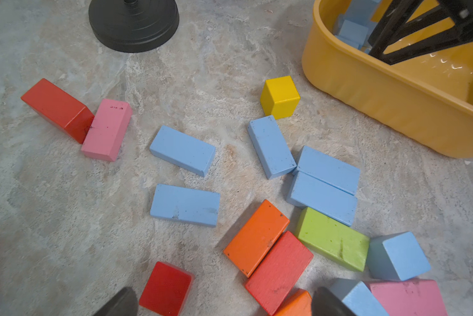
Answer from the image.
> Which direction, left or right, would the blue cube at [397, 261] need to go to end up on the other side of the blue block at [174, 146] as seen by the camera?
left
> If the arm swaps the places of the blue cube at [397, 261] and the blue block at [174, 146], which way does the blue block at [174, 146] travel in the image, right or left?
right
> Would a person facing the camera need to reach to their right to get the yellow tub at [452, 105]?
no
